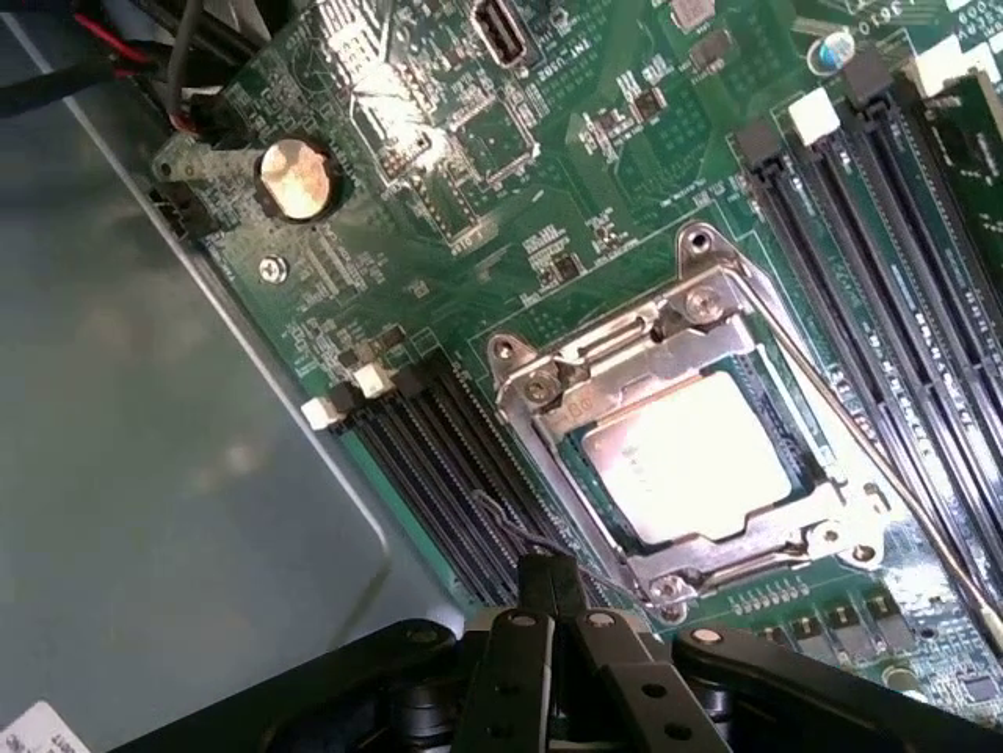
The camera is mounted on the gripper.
> From the camera's viewpoint, should the cpu be moved left or right to close the sideways gap to the coin battery at pixel 295,176?
Left
> The cpu is smaller than the coin battery at pixel 295,176 in real life: true or false?
False
> In a top-to-bottom list of what's in the photo, would the coin battery at pixel 295,176 be placed ahead of the cpu?
Yes
> Would a block dropped immediately to the image-left of the coin battery at pixel 295,176 crowd the space between the coin battery at pixel 295,176 and the cpu?
No
> Which is nearer to bumping into the top border of the picture: the cpu or the coin battery at pixel 295,176?
The coin battery
